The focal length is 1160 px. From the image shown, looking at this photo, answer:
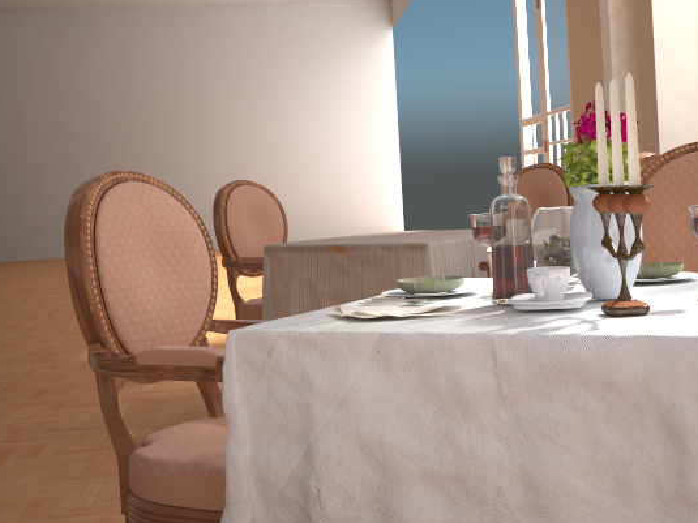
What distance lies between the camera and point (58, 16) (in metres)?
18.6

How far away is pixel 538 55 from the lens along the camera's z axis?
26.5 ft

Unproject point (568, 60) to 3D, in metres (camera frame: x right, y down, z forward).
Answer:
(1.39, -1.27, 7.25)

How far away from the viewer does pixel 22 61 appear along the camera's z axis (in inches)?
734

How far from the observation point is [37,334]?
7.94 m

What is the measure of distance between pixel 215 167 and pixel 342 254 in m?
15.1

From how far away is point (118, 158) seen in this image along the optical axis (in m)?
18.8

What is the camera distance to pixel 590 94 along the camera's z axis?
4.94 metres

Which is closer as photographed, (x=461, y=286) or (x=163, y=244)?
(x=461, y=286)

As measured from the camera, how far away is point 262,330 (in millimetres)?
1634

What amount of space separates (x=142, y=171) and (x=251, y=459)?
17.6 metres

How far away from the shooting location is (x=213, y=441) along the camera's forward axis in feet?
6.87

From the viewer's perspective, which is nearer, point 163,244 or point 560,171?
point 163,244

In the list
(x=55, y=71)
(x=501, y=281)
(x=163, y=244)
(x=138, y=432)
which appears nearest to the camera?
(x=501, y=281)

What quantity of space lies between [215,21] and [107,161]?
2.87m

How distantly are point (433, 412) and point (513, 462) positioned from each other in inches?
4.9

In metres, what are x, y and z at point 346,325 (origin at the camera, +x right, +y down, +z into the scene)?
(0.00, 0.09, 1.63)

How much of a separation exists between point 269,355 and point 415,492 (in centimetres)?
28

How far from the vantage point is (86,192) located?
2155 mm

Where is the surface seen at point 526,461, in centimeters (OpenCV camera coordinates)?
(22, 25, 144)

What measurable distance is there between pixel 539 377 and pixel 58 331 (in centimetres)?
697

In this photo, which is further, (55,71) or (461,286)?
(55,71)

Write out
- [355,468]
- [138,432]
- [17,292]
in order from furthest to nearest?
[17,292] → [138,432] → [355,468]
